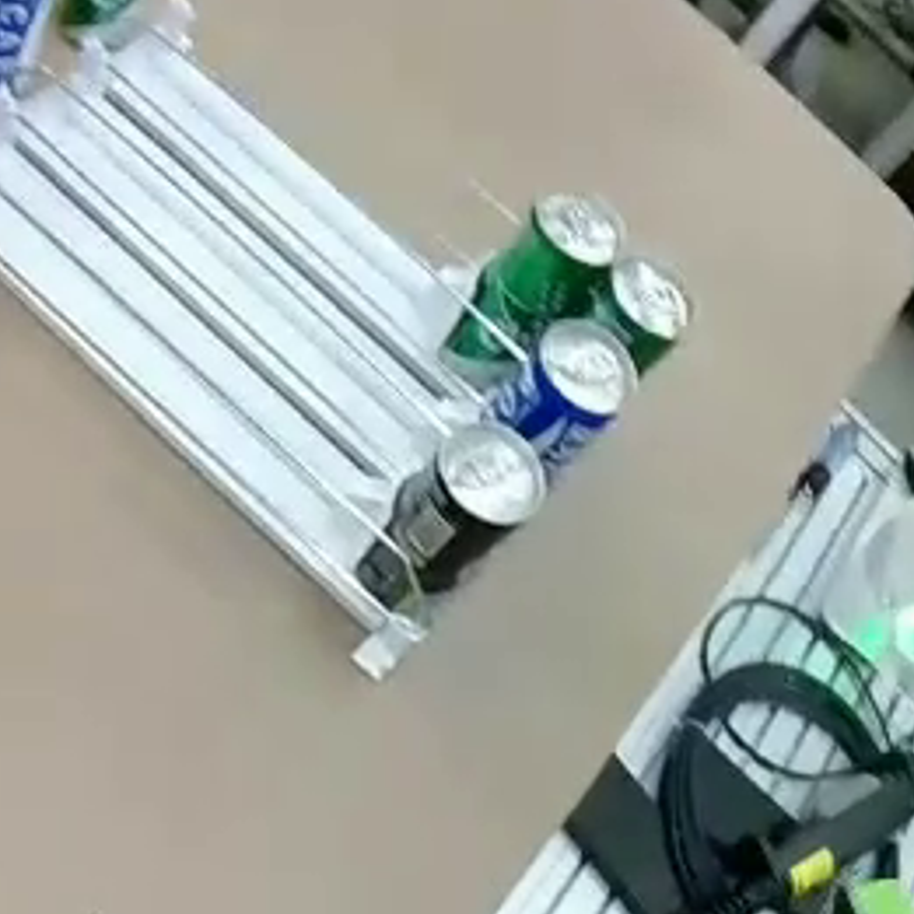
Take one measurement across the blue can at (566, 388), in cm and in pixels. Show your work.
True size ≈ 4.9 cm
Edge pixels: (532, 352), (604, 428)
Apparent size = √((604 - 532)² + (428 - 352)²) = 105 px
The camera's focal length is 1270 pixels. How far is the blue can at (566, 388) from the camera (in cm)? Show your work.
Depth = focal length · true size / apparent size = 1270 · 4.9 / 105 = 59.3 cm
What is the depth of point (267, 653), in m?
0.628
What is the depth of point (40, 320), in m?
0.653
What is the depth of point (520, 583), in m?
0.703
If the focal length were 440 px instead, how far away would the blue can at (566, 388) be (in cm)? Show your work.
Depth = focal length · true size / apparent size = 440 · 4.9 / 105 = 20.5 cm
